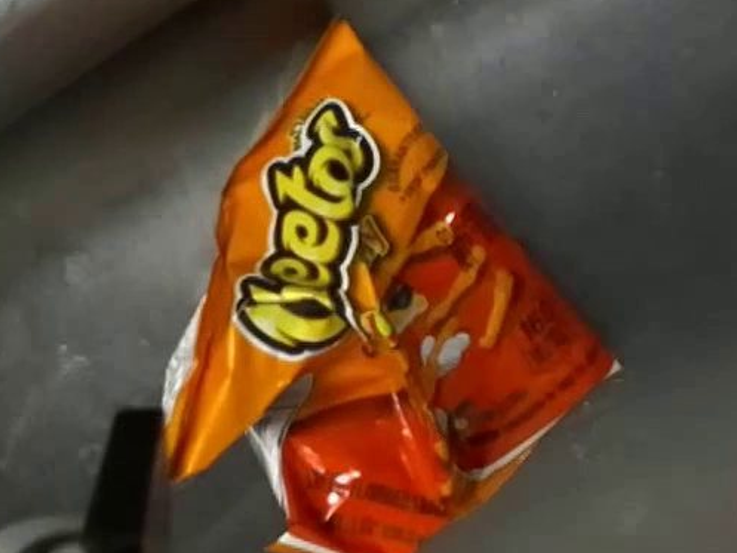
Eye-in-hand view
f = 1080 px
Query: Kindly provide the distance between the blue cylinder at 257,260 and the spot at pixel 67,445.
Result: Not in frame
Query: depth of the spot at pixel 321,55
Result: ~0.269 meters
